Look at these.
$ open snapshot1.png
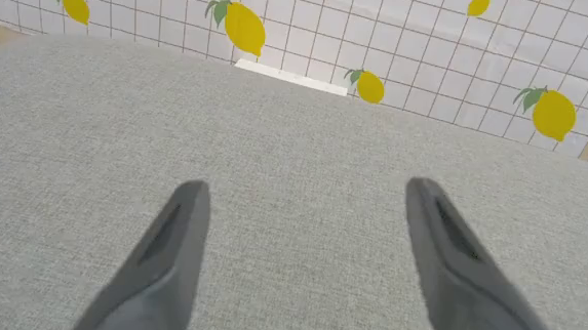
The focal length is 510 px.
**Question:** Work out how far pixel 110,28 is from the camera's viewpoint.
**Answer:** 95.2 cm

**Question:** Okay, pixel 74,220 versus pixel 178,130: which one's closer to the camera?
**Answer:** pixel 74,220

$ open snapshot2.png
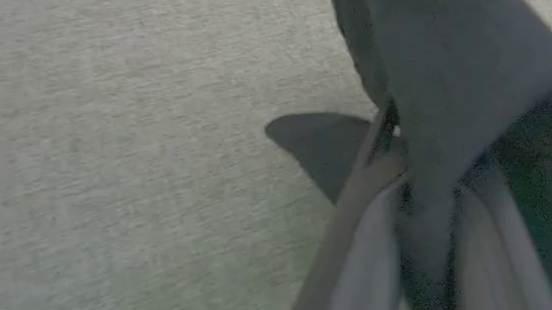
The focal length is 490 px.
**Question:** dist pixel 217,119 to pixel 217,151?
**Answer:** 1.0 cm

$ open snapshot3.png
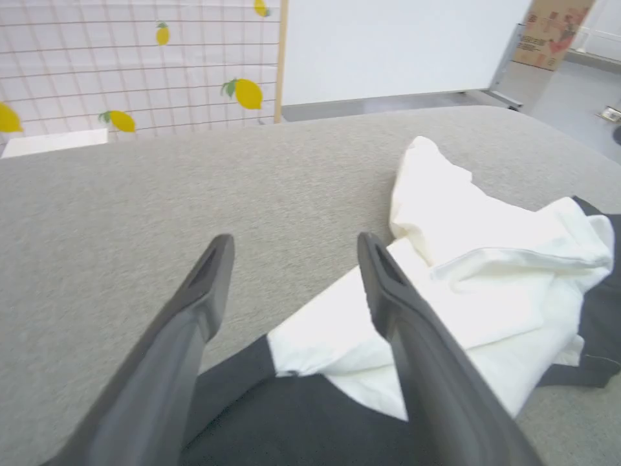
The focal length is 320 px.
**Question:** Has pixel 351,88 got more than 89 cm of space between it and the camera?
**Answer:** yep

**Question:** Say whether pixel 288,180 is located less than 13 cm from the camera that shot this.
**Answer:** nope

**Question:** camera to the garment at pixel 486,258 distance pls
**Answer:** 21.7 cm

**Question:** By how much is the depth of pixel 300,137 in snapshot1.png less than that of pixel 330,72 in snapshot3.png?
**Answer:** 74.1 cm

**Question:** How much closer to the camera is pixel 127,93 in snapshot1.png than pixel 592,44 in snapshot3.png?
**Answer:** 258.2 cm

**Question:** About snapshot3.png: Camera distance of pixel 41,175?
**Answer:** 26.5 cm

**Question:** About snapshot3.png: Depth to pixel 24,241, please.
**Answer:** 20.8 cm

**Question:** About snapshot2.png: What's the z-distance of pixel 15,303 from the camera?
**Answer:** 14.5 cm

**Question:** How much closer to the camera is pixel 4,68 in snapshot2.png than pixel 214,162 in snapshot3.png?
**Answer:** 14.1 cm

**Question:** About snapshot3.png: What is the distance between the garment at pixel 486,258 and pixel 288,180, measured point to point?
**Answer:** 17.3 cm

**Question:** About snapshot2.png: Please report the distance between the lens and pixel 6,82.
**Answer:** 16.8 cm

